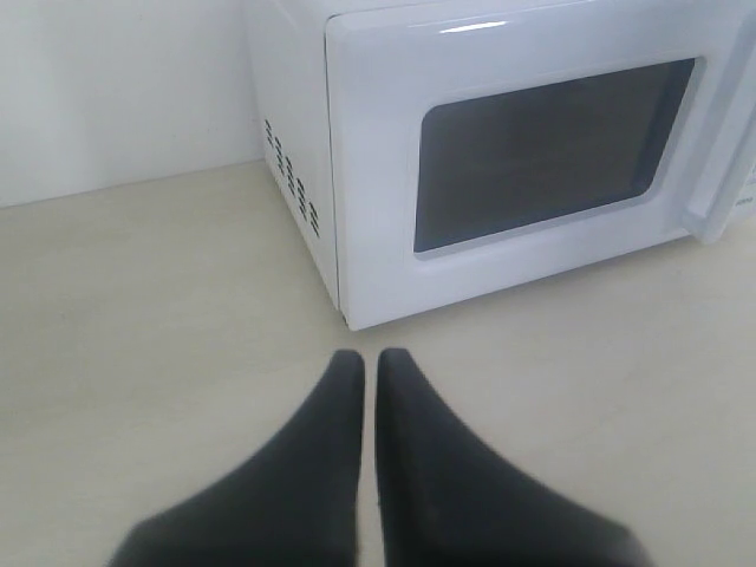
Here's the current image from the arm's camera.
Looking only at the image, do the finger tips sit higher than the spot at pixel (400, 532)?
Yes.

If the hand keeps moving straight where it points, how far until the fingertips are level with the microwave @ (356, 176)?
10.0 inches or so.

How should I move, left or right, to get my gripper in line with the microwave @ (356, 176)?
Looks like left.

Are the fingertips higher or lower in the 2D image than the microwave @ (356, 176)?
In the 2D image, the fingertips appear lower than the microwave @ (356, 176).

